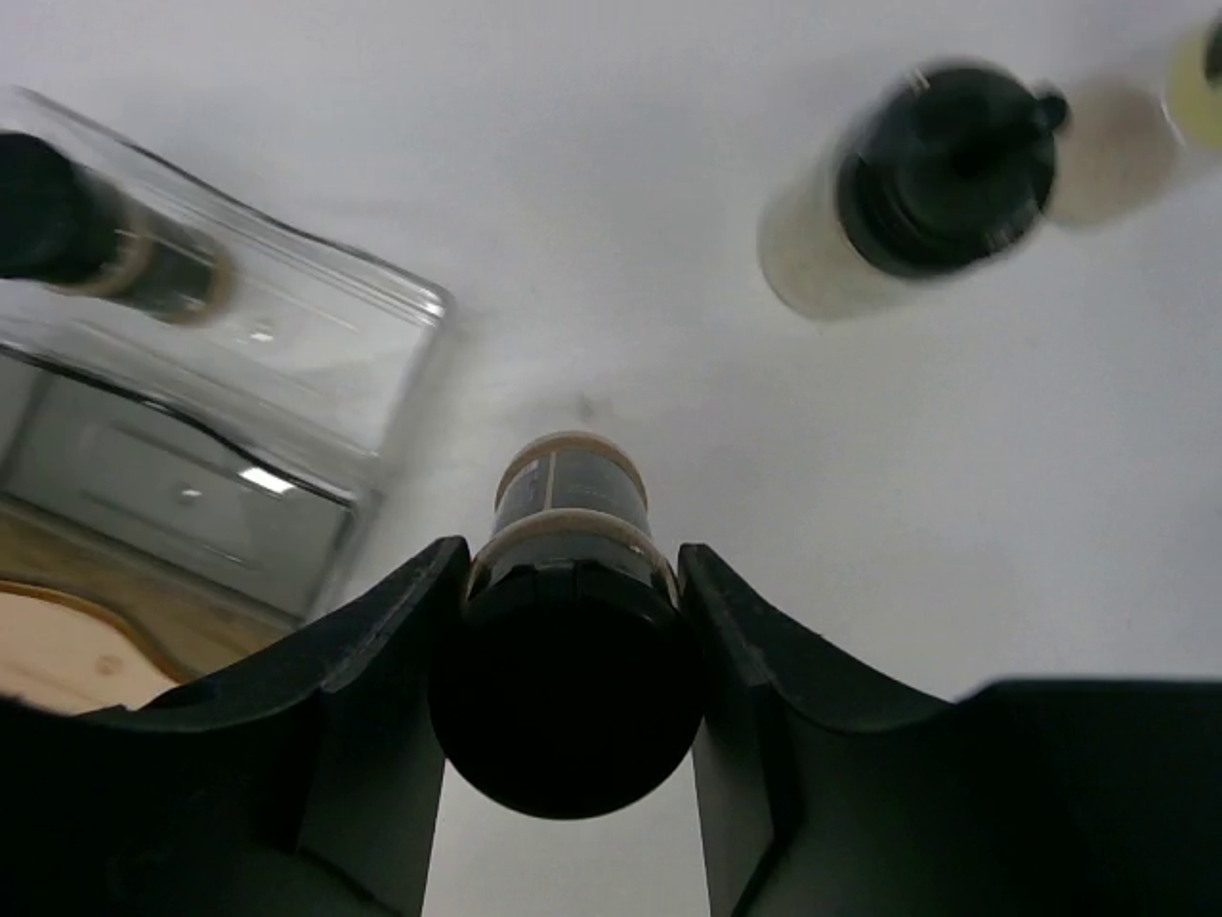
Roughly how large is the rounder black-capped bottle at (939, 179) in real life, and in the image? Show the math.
Physical span ≈ 12.1 cm
Edges: (795, 308), (1036, 94)
Apparent span = √((1036 - 795)² + (308 - 94)²) = 322 px
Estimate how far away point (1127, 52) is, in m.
0.340
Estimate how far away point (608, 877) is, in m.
0.342
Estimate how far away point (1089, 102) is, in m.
0.323
